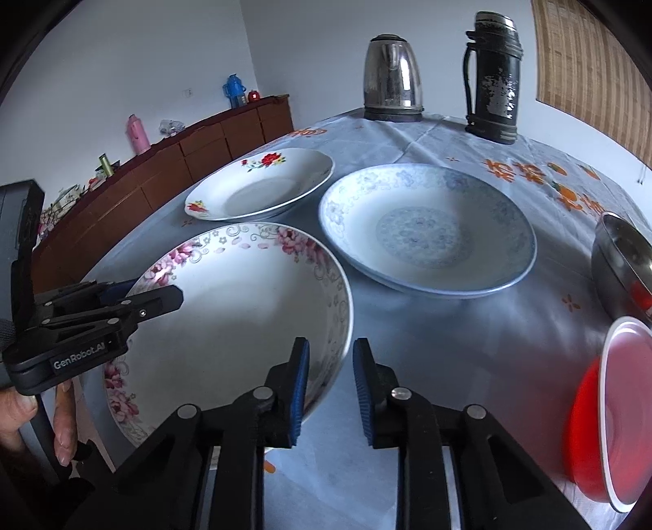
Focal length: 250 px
<question>Tell me whether point x=283, y=97 is closer to the camera than point x=291, y=207. (yes/no)</question>
<answer>no</answer>
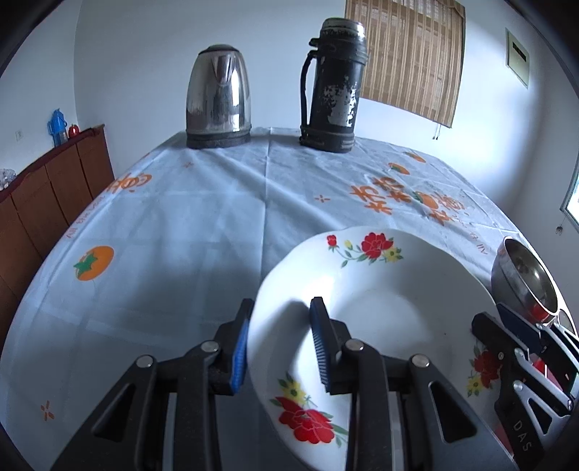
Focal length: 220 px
<question>Tell me whether point x=113, y=361 is closer to the camera than point x=315, y=130. (yes/no)</question>
<answer>yes</answer>
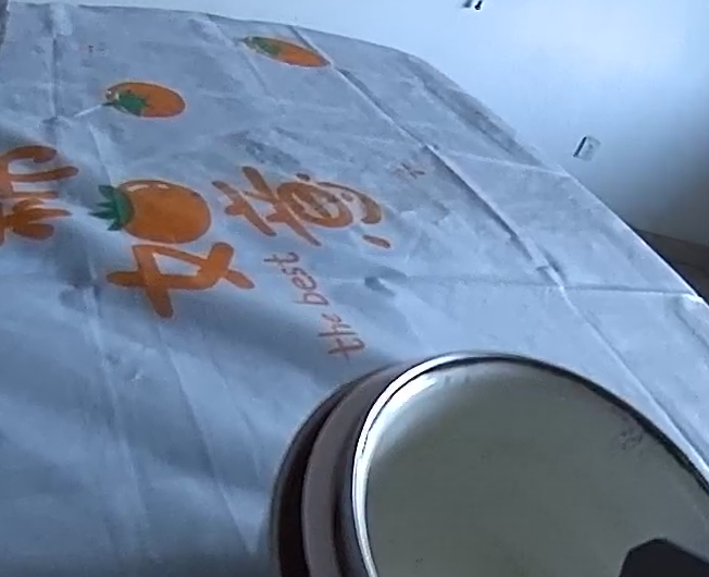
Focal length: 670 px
<question>Tell me whether point x=186, y=467 is closer to the camera than point x=16, y=75. (yes/no)</question>
<answer>yes</answer>
